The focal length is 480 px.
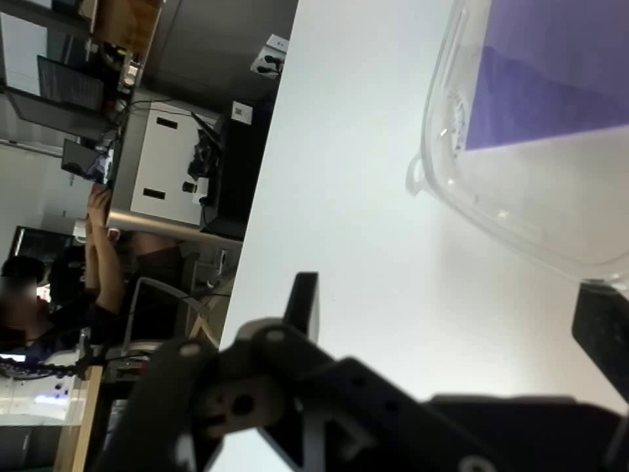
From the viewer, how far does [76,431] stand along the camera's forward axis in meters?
1.21

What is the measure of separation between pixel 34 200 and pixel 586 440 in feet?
13.56

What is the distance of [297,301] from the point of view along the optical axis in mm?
137

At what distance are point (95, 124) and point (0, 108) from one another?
5.456 feet

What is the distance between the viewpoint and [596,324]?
0.14 meters

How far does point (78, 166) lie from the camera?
2.69m

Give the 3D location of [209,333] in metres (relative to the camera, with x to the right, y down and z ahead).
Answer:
(-0.419, 0.394, 1.992)

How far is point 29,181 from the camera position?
3677 millimetres

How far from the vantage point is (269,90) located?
223.4 centimetres

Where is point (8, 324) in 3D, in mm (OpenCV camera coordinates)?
(-1092, 317, 1836)

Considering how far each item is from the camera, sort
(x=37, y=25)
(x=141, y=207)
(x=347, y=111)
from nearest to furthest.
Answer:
1. (x=347, y=111)
2. (x=141, y=207)
3. (x=37, y=25)

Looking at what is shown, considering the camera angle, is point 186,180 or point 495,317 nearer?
point 495,317

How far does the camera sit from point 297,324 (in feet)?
0.42

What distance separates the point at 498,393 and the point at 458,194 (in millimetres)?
111

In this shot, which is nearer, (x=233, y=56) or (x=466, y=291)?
(x=466, y=291)

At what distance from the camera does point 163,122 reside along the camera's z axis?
1.97 metres

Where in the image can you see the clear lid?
[567, 217]

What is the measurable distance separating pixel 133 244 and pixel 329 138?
175.8 centimetres
